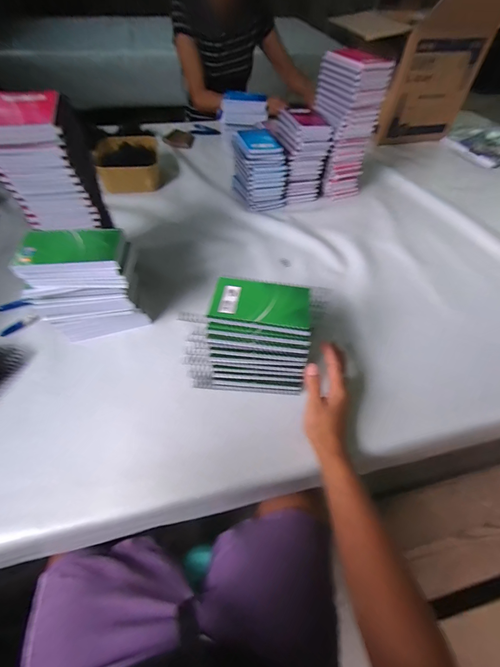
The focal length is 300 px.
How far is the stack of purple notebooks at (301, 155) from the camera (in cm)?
77.1
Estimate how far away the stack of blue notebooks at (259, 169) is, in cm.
75.9
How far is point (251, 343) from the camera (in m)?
0.376
